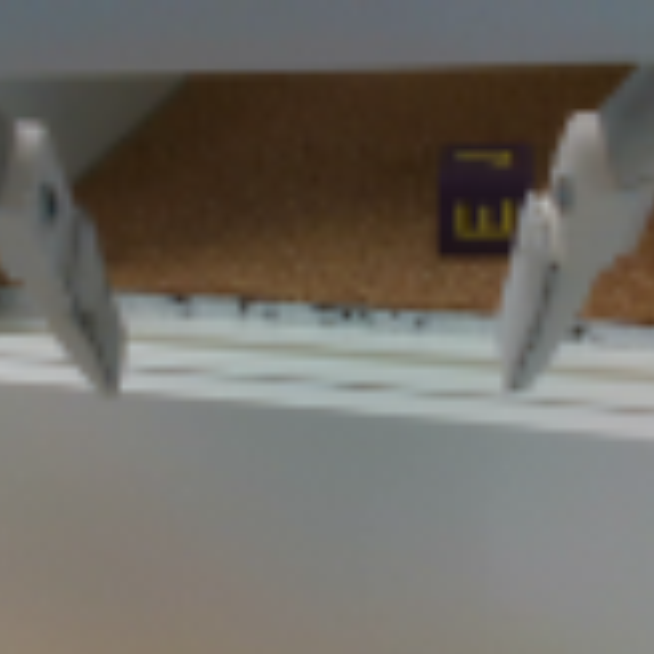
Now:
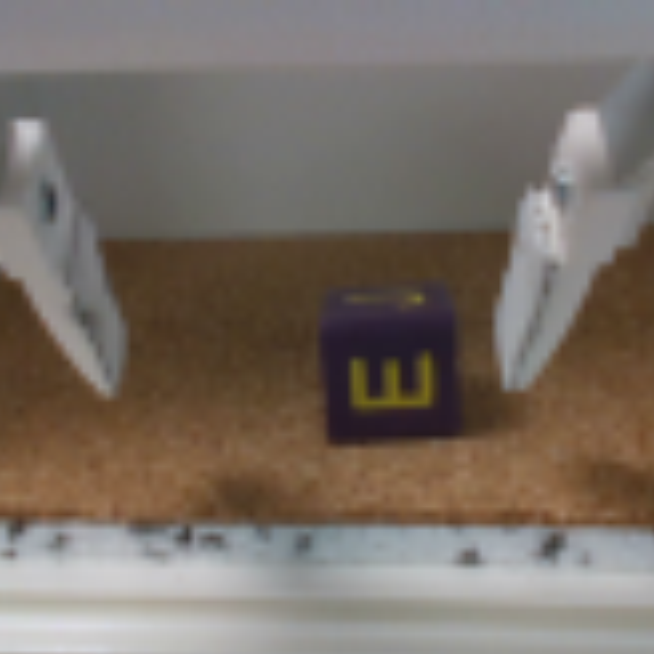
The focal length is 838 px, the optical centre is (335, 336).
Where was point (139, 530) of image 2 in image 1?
[320, 308]
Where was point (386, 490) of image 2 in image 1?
[475, 293]
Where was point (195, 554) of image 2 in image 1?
[353, 325]
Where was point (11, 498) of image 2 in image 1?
[238, 284]
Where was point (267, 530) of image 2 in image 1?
[397, 313]
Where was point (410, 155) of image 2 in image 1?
out of view
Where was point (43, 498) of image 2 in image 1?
[258, 286]
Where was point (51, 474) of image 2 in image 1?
[259, 269]
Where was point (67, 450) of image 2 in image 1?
[265, 253]
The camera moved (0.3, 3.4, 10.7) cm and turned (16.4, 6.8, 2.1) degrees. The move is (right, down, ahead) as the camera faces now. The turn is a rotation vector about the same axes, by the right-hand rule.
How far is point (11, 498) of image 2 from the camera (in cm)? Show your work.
In image 1: (238, 284)
Lens distortion: small
Corrected for the turn = (238, 284) rotated by (-16.4, -6.8, -2.1) degrees = (134, 535)
Parallax in x = 134 - 11 = 123 px
Pixels from centre = 134 - 335 = -201 px
Depth = (focal length * move right - pixels from centre * move ahead) / parallax = (838 * 0.3 - (-201) * 10.7) / 123 = (251.4 - (-2150.7)) / 123 = 2402.1 / 123 = 19.5 cm
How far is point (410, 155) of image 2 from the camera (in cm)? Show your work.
In image 1: out of view, so can't triangulate
Depth by eye: about 46.7 cm
